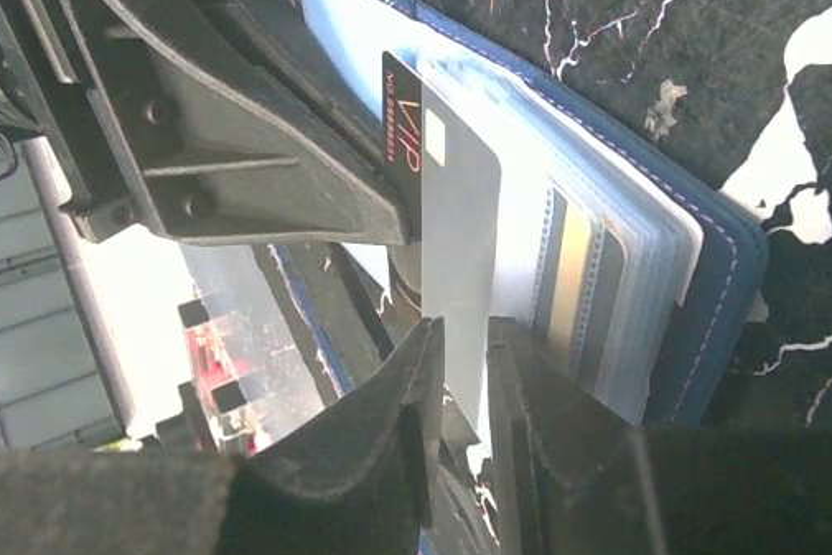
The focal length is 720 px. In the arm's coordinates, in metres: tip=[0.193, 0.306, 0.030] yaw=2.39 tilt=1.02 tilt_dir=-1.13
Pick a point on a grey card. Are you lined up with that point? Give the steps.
Grey card: at (462, 208)
Where the gripper would land if it went straight down: (557, 293)
Offset right in the image ≈ -0.021 m
Offset up in the image ≈ 0.016 m
Image right, in the arm's axes = (cos(yaw), sin(yaw)) = (cos(2.39), sin(2.39)) = (-0.731, 0.683)
Image up, in the arm's axes = (-sin(yaw), cos(yaw)) = (-0.683, -0.731)
Move = offset right × image right + offset up × image up = -0.021 × (-0.731, 0.683) + 0.016 × (-0.683, -0.731) = (0.004, -0.026) m
Target = tip + move = (0.193, 0.306) + (0.004, -0.026) = (0.197, 0.280) m
Length of the move = √(0.004² + (-0.026)²) = 0.026 m
Lined up (within 0.02 m)? 0.026 ≥ 0.02, so no
